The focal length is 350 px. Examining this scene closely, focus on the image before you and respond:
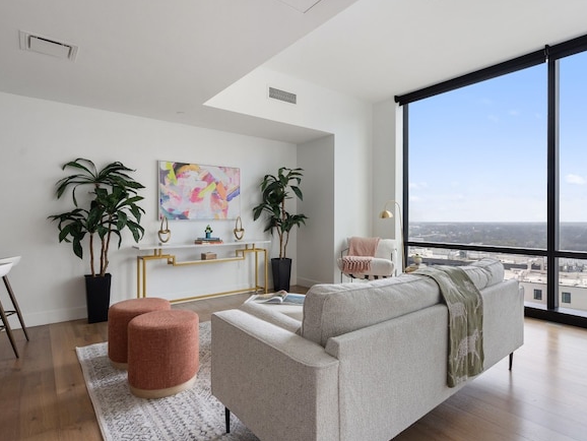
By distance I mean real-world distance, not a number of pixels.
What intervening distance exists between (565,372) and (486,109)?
10.7 feet

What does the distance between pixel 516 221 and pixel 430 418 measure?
10.1 ft

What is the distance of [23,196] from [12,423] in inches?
99.6

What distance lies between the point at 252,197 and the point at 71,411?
3.63 meters

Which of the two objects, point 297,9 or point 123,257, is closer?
point 297,9

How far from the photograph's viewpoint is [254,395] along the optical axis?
1.46 metres

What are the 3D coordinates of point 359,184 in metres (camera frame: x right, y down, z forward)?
(1.04, -0.57, 5.46)

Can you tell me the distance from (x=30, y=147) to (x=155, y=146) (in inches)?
49.4

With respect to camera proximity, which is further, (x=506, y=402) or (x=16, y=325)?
(x=16, y=325)

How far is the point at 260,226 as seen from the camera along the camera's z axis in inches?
213

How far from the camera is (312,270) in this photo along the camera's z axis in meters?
5.54

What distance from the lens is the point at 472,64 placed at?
419 centimetres

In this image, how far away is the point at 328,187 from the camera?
5247 mm

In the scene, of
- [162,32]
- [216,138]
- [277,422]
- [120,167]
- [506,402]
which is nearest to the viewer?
[277,422]

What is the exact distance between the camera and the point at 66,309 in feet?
12.7

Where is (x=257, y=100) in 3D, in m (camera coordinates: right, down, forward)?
(-0.44, -1.48, 4.31)

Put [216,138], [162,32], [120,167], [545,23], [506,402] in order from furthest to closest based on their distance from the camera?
1. [216,138]
2. [120,167]
3. [545,23]
4. [162,32]
5. [506,402]

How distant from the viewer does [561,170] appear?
3703 mm

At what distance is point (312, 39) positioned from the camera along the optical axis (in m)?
3.67

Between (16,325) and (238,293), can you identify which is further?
(238,293)

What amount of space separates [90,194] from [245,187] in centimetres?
200

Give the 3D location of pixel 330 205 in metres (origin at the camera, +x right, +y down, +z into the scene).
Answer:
(0.56, -0.22, 5.21)

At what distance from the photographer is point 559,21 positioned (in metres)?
3.27
